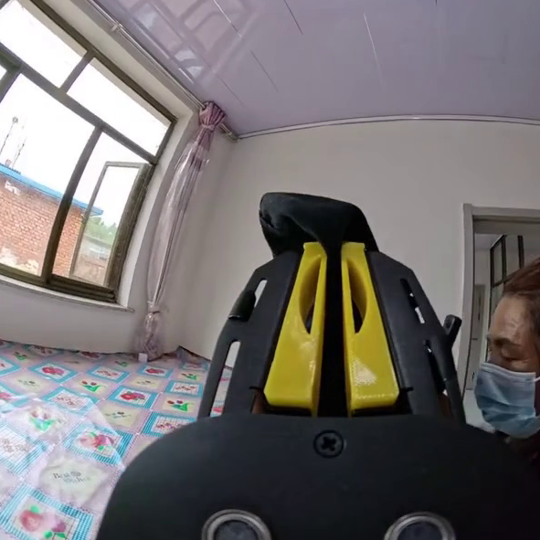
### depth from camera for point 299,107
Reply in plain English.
The distance from the camera to point 299,107 is 77.8 inches.

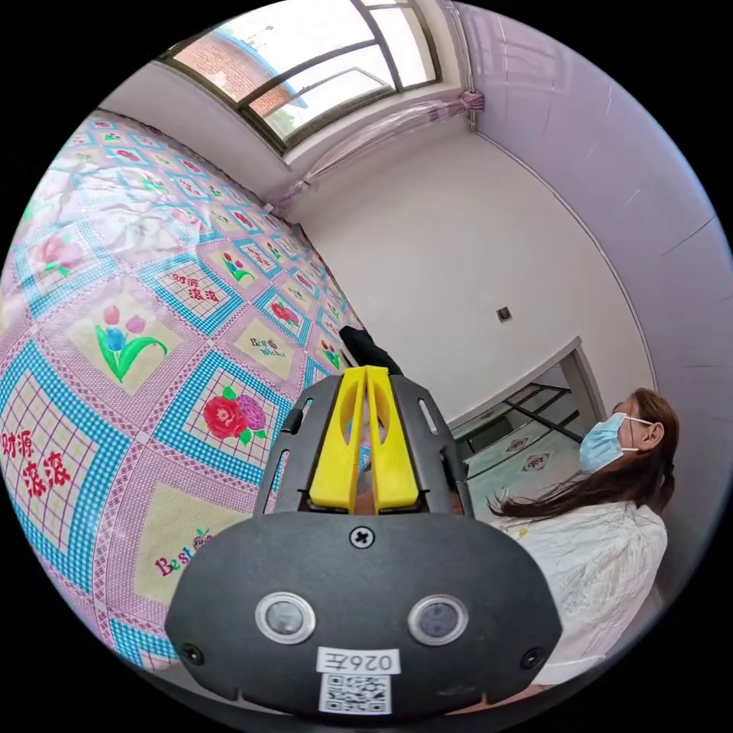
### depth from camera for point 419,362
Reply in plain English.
The distance from the camera to point 419,362 is 57.8 inches.

